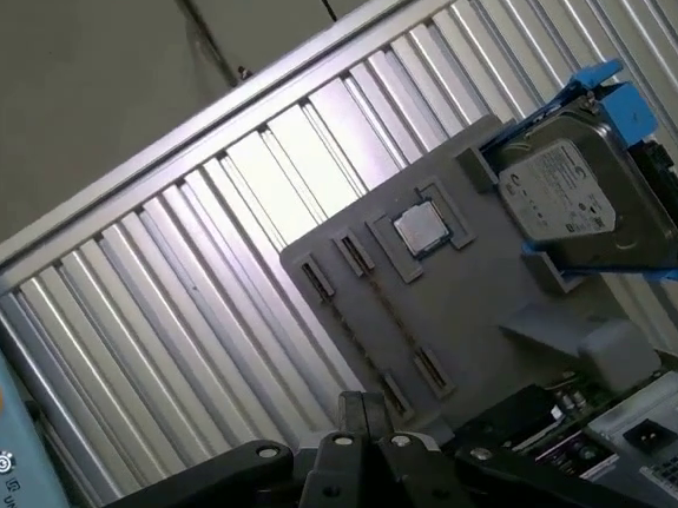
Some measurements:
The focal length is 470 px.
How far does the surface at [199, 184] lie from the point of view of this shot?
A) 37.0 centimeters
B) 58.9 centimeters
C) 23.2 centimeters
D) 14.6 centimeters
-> A
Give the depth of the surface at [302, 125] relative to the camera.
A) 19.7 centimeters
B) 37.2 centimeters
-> B
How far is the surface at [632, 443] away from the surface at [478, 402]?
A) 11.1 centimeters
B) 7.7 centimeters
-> A
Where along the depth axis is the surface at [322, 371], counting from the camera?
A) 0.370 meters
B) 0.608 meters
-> A
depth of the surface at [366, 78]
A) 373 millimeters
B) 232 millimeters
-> A
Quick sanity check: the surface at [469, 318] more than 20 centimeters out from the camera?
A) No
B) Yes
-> B
